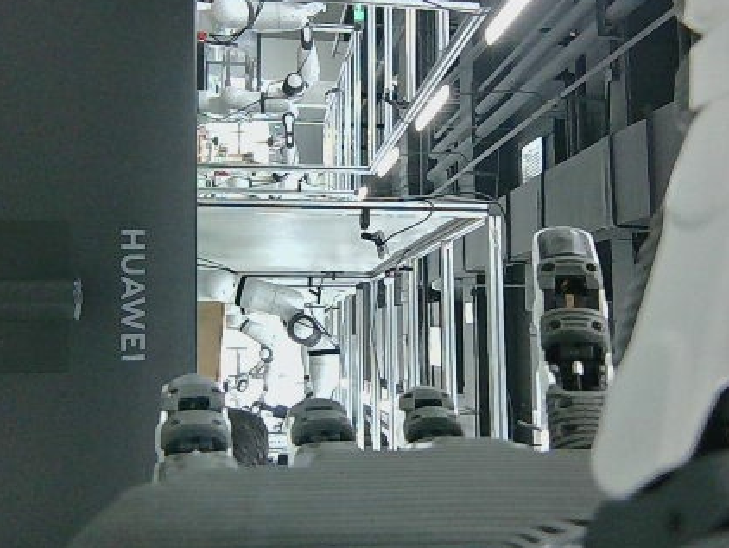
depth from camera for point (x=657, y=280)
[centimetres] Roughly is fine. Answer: 8 centimetres.
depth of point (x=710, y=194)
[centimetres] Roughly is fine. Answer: 8 centimetres.
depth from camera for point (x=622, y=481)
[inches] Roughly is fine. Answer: 3 inches.
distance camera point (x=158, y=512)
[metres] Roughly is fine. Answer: 0.09 metres.
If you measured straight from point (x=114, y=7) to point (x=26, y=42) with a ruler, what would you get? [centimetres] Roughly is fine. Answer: 8 centimetres.
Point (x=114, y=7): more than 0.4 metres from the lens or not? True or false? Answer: True.
